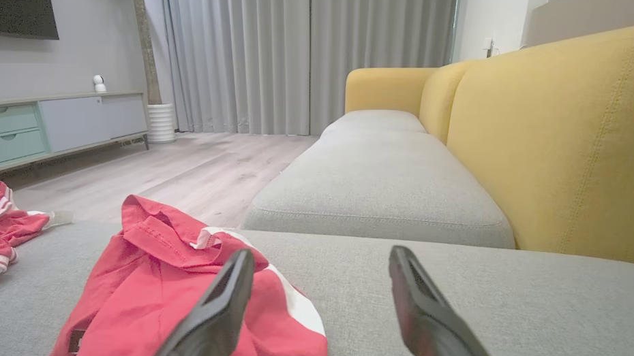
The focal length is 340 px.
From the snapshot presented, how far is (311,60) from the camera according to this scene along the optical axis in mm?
3845

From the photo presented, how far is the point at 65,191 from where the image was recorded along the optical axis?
6.480 ft

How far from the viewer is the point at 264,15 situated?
3.80 meters

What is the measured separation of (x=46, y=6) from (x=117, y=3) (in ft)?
2.89

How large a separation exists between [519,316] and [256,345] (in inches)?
9.76

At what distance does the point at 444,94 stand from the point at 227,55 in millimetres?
2940

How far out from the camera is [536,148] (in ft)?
2.17

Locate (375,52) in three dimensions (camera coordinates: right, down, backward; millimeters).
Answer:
(608, -1284, -3706)

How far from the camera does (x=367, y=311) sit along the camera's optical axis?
293 millimetres

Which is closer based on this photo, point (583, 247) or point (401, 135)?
point (583, 247)

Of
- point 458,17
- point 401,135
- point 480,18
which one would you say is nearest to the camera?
point 401,135

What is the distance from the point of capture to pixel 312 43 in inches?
149.52

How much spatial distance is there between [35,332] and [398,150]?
3.368 feet

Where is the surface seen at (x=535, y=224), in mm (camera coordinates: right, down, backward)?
(407, 87, -616)

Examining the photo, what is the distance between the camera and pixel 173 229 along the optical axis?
28.4 cm

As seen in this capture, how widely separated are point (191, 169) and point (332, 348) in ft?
7.87

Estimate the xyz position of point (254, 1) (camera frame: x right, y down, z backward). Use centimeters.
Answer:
(-64.6, -181.4, -377.5)

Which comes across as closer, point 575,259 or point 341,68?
point 575,259

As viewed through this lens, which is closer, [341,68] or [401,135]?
[401,135]

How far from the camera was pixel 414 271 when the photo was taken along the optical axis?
92 millimetres

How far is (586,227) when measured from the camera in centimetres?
53.5

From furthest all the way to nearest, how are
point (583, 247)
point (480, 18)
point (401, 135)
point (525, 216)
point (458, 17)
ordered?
1. point (458, 17)
2. point (480, 18)
3. point (401, 135)
4. point (525, 216)
5. point (583, 247)

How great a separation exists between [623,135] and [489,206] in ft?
0.85
